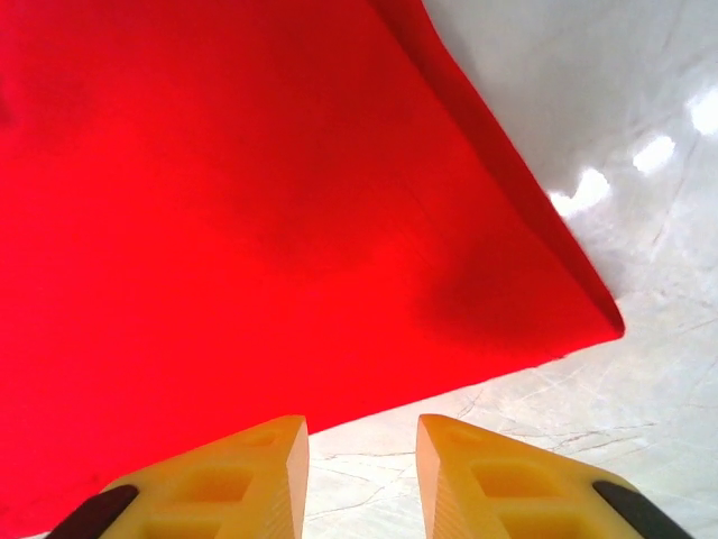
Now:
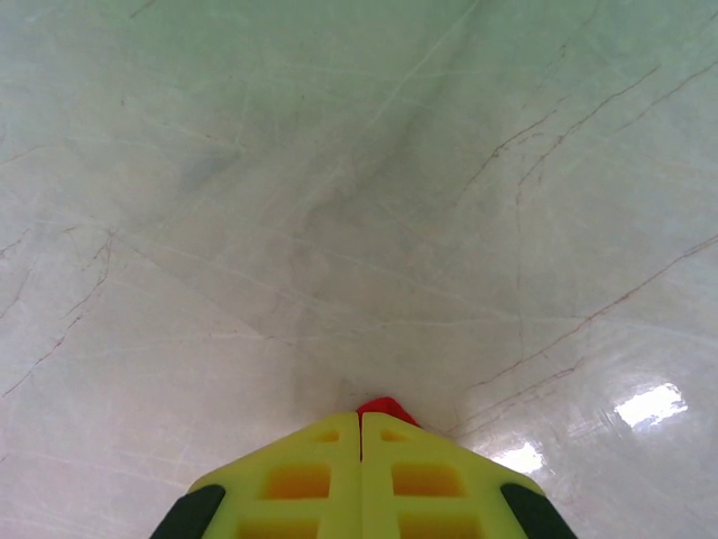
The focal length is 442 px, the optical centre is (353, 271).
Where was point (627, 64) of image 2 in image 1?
out of view
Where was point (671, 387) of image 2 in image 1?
out of view
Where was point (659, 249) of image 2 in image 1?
out of view
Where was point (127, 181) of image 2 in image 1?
out of view
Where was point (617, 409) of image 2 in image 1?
out of view
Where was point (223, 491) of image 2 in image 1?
on the gripper
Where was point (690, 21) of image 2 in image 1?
out of view
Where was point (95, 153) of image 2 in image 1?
out of view
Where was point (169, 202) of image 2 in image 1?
out of view
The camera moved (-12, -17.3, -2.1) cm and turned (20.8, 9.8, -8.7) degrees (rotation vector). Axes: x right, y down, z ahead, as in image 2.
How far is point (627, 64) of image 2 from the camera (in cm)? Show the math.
In image 1: out of view, so can't triangulate
Estimated depth ~ 7.4 cm
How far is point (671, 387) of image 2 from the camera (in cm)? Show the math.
In image 1: out of view, so can't triangulate
Estimated depth ~ 8.5 cm
